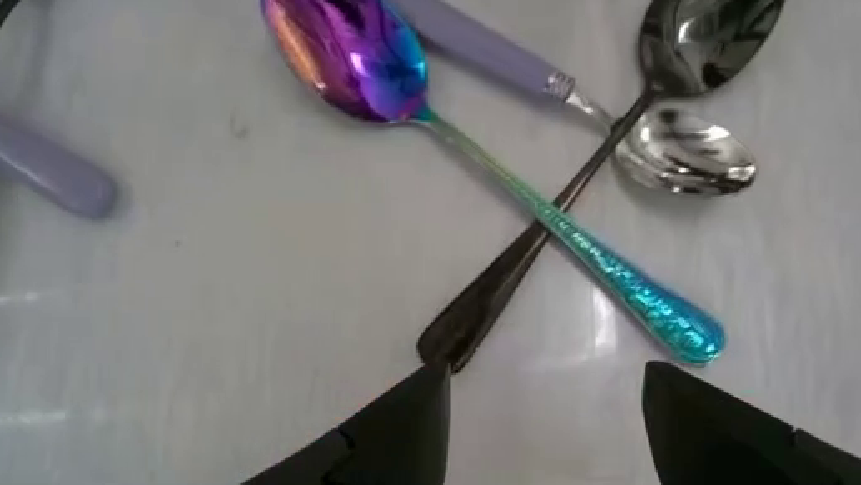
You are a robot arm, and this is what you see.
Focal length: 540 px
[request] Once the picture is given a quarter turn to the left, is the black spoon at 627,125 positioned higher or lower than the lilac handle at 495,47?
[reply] higher
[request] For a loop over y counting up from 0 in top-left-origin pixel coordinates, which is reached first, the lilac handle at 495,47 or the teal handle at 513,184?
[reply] the lilac handle
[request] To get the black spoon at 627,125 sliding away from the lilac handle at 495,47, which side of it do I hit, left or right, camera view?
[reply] left
